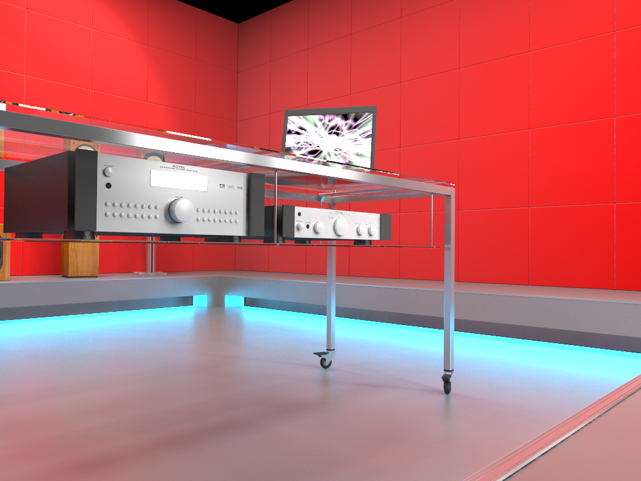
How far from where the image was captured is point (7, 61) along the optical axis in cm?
407

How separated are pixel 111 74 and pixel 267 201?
5.68 ft

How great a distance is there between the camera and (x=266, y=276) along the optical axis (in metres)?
4.38

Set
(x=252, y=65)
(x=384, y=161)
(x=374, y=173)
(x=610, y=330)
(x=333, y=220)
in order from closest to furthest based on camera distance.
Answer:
(x=333, y=220) < (x=374, y=173) < (x=610, y=330) < (x=384, y=161) < (x=252, y=65)

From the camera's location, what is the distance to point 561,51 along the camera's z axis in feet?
11.3

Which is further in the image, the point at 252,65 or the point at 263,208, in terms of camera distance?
the point at 252,65

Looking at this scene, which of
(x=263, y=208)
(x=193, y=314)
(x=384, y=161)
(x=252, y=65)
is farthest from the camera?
(x=252, y=65)

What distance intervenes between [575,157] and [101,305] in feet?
10.9

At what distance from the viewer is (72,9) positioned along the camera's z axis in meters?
4.41

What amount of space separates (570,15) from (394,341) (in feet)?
7.48

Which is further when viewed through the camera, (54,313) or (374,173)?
(54,313)

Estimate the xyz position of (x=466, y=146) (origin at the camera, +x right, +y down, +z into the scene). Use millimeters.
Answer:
(1013, -656, 3863)

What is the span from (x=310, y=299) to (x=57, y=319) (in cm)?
163

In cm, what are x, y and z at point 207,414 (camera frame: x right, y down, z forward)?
(-32, 49, 156)

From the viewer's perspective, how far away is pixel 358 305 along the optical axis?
347cm

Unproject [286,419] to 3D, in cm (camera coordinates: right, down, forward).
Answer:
(-9, 49, 152)

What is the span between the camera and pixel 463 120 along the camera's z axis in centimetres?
388

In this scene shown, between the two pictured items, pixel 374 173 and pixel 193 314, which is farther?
pixel 193 314

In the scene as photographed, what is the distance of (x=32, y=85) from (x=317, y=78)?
2.26 meters

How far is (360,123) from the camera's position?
1947 millimetres

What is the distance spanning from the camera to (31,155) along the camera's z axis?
1.33m

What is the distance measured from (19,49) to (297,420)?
3902 millimetres

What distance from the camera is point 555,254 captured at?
3.43 metres
